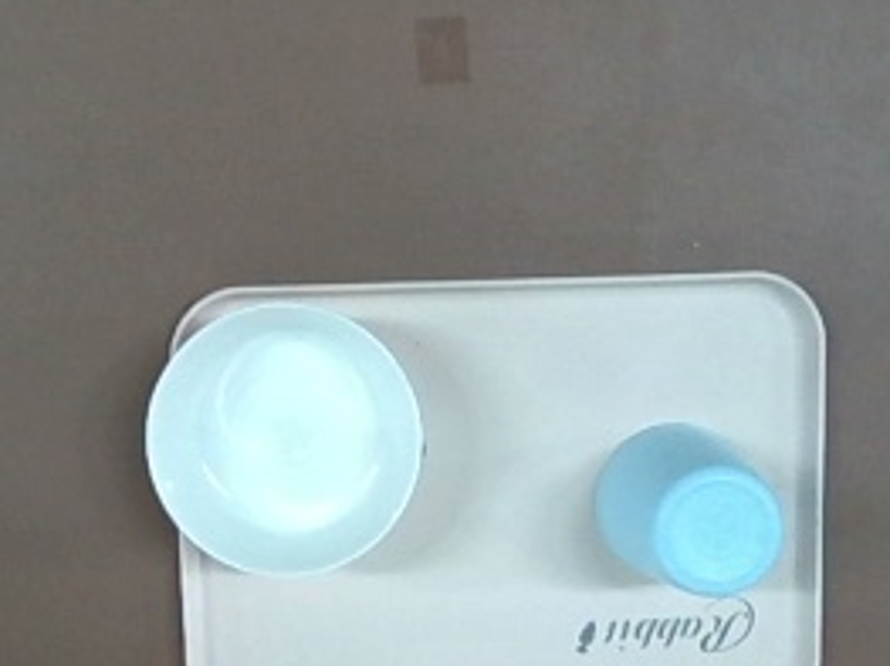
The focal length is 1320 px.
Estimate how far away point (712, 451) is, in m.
0.577
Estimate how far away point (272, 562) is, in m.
0.584
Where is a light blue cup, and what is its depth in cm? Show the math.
Location: (685, 515)
Edges: (645, 573), (734, 454)
Size in pixels = √((734 - 645)² + (573 - 454)²) = 149 px
Real size ≈ 6.3 cm
Depth = focal length · real size / size in pixels = 1320 · 6.3 / 149 = 55.8 cm
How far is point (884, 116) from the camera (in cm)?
60.7
